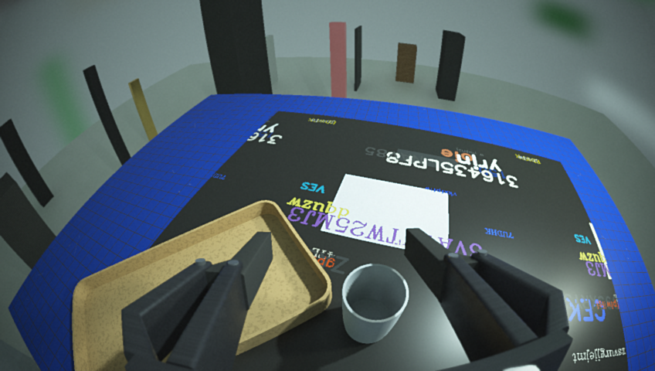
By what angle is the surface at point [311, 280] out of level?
0 deg

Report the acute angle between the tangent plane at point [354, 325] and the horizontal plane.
89 deg

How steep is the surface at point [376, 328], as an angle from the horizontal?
89 deg

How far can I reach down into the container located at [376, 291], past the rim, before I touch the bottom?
2 inches

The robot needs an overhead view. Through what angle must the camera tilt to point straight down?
49 deg

